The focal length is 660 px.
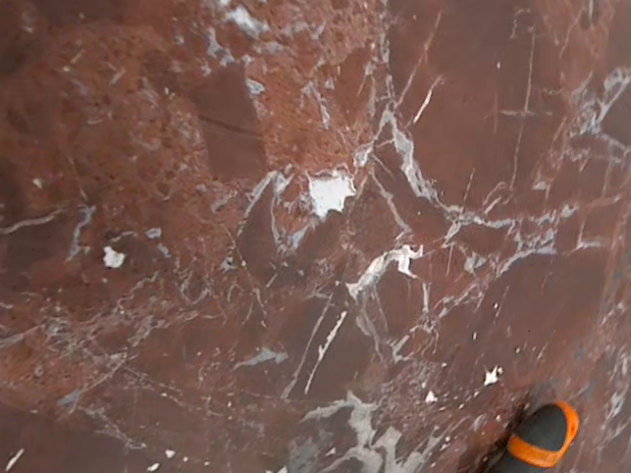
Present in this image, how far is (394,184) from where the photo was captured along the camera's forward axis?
0.809 ft

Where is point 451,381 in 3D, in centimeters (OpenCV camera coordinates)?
(6.5, 6.4, 30.6)

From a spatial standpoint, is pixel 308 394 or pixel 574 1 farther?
pixel 574 1

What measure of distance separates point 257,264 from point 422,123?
0.09 meters

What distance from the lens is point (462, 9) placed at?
25.0cm

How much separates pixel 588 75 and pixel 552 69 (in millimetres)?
34

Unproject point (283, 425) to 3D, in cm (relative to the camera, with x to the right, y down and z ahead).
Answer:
(-1.1, 6.4, 23.7)

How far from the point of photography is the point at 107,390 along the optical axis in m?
0.19

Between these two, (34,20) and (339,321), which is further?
(339,321)

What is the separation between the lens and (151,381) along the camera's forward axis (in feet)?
0.64

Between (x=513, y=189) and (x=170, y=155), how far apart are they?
17.9cm

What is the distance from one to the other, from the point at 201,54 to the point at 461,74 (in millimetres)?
117

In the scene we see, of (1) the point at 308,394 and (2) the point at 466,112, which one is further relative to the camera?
(2) the point at 466,112

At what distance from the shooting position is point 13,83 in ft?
0.50

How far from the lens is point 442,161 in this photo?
26.2 centimetres

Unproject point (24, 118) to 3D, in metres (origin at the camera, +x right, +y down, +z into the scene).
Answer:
(-0.067, -0.025, 0.156)

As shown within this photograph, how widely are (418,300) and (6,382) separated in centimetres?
16.1

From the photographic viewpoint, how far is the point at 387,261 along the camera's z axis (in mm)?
254

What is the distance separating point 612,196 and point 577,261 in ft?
0.14

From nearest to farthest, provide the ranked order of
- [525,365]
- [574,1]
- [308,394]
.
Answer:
[308,394], [574,1], [525,365]

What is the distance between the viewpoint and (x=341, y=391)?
254 millimetres

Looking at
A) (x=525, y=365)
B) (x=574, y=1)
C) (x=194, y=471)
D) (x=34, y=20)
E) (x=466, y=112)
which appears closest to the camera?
(x=34, y=20)

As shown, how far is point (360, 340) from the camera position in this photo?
254 millimetres
